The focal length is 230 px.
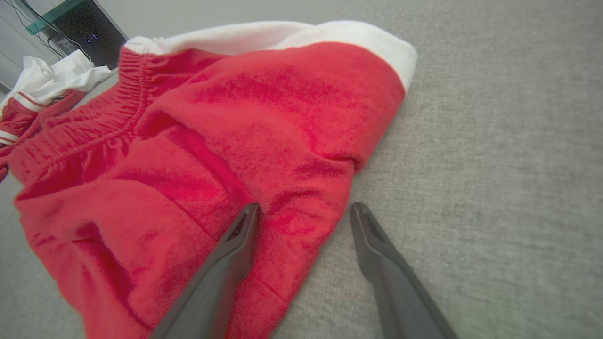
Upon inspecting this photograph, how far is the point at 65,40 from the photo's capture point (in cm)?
150.6

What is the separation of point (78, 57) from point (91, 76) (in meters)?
0.07

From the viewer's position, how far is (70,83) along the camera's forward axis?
336 millimetres

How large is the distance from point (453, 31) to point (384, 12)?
5.8cm

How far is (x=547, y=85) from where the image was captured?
0.276 ft

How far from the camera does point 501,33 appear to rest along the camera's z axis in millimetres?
106

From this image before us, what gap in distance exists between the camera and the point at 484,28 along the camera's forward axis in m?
0.11

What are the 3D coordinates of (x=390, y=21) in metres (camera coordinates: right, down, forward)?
(0.059, -0.109, 0.148)

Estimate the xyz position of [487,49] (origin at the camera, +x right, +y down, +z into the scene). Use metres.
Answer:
(0.088, -0.066, 0.105)

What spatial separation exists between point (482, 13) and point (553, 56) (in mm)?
51

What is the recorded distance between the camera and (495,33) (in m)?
0.11

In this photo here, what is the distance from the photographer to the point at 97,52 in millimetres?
1664

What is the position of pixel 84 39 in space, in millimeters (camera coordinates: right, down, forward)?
(-1532, -1066, 1562)

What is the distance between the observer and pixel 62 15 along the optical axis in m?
1.41

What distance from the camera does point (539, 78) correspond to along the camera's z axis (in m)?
0.09

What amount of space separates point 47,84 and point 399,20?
1.563 ft
